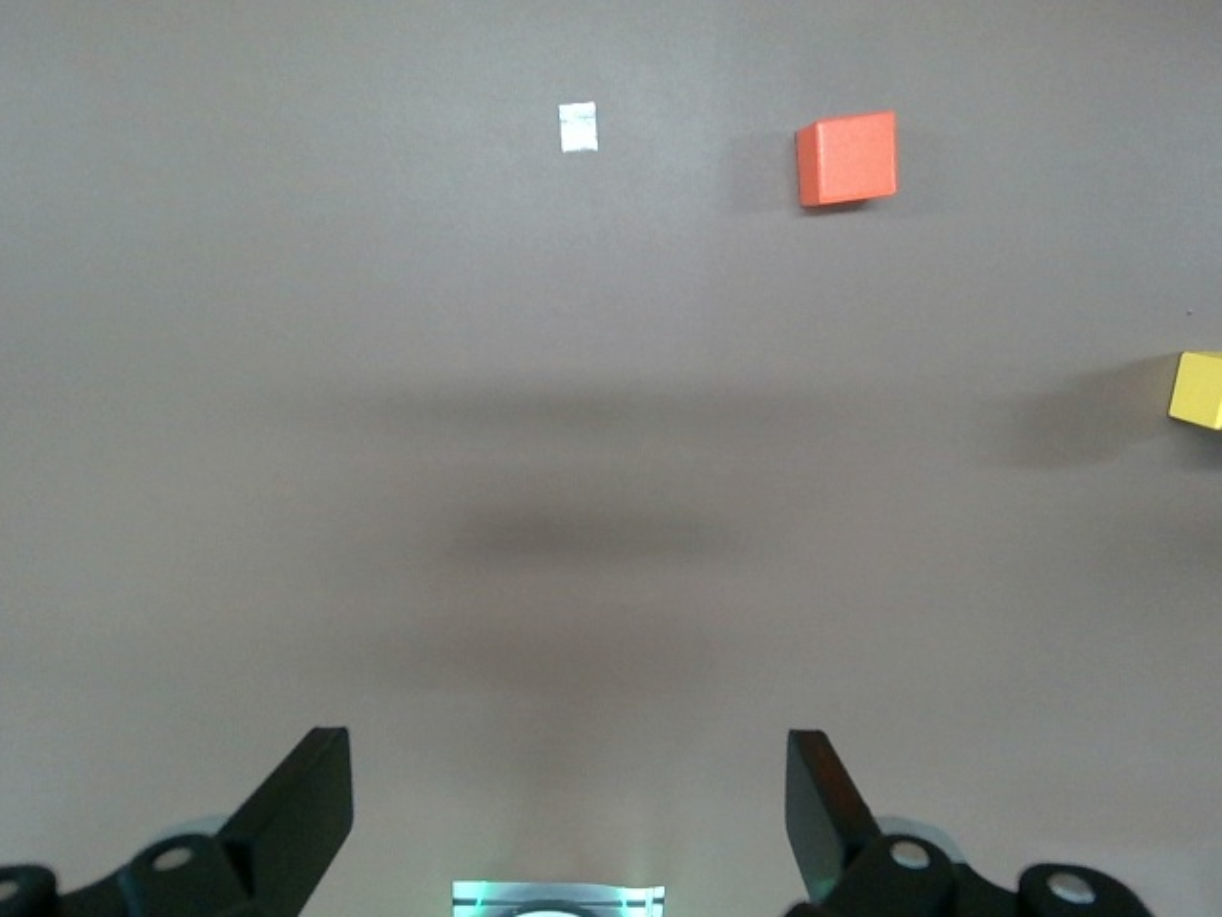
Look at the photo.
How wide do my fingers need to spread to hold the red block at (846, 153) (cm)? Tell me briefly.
The red block at (846, 153) is approximately 6.2 cm in width.

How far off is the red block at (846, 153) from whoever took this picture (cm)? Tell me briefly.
From where the picture was taken, the red block at (846, 153) is about 46.0 cm away.

